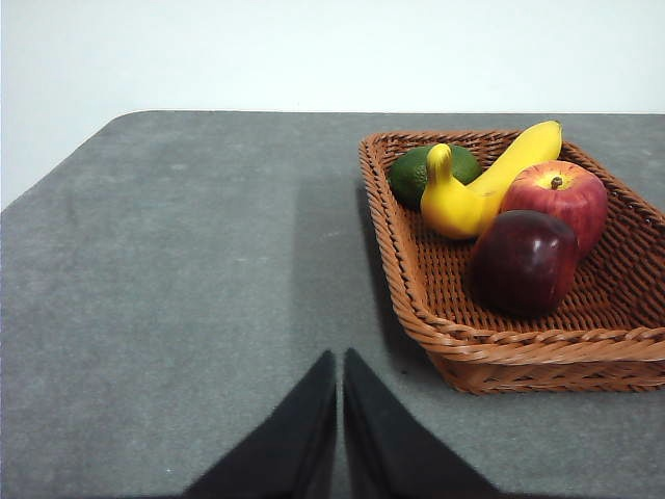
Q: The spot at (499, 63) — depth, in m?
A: 0.681
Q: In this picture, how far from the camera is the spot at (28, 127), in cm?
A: 68.9
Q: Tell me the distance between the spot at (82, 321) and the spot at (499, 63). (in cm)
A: 62.8
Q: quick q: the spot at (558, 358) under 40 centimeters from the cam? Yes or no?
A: yes
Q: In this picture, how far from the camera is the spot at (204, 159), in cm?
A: 54.2
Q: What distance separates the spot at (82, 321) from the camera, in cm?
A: 30.8
